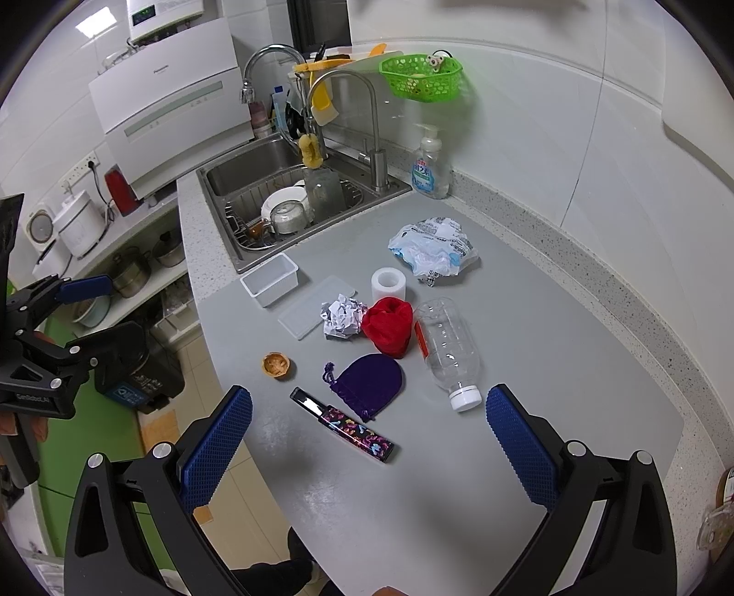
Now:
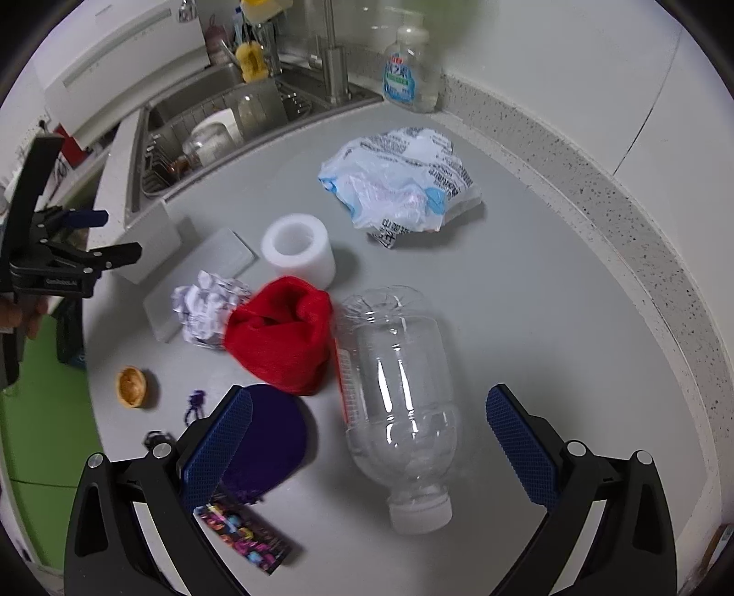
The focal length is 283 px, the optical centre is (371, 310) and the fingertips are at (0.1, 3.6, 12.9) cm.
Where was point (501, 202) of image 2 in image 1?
[491, 257]
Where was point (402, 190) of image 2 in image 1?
[437, 255]
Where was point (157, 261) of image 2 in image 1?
[281, 293]
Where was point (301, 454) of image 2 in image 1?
[398, 387]
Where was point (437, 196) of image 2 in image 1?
[455, 257]
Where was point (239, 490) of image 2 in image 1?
[363, 410]
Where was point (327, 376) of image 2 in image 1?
[408, 348]
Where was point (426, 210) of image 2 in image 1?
[450, 265]
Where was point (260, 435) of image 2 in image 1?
[374, 379]
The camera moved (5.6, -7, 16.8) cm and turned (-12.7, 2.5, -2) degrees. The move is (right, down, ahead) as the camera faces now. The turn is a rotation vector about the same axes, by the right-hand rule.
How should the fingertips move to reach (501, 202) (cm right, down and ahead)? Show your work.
Match in image 1: (491, 257)
Lens distortion: too large to triangulate
Depth ≈ 23.3 cm
Right of the camera ≈ 12.3 cm
Down from the camera ≈ -10.2 cm
Offset = (right, down, depth) - fingertips = (12.3, -10.2, 23.3) - (0.1, 3.6, 12.9) = (12.2, -13.8, 10.4) cm
Would closing now pinch that exact spot? no
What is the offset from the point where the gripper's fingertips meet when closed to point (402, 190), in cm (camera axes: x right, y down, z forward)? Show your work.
Match in image 1: (437, 255)
Lens distortion: too large to triangulate
Depth ≈ 17.8 cm
Right of the camera ≈ 2.1 cm
Down from the camera ≈ -8.1 cm
Offset = (right, down, depth) - fingertips = (2.1, -8.1, 17.8) - (0.1, 3.6, 12.9) = (2.0, -11.7, 4.9) cm
Would closing now pinch that exact spot? no
